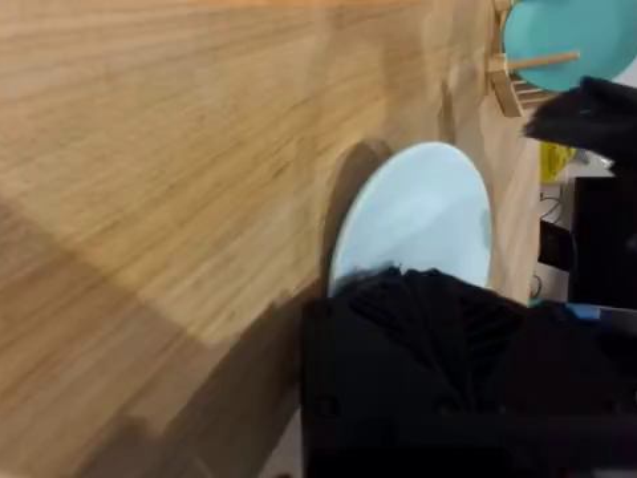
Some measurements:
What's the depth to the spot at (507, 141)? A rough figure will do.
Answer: Its depth is about 59 centimetres.
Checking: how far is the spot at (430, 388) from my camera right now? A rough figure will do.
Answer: Maybe 13 centimetres.
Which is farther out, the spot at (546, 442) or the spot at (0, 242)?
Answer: That would be the spot at (546, 442).
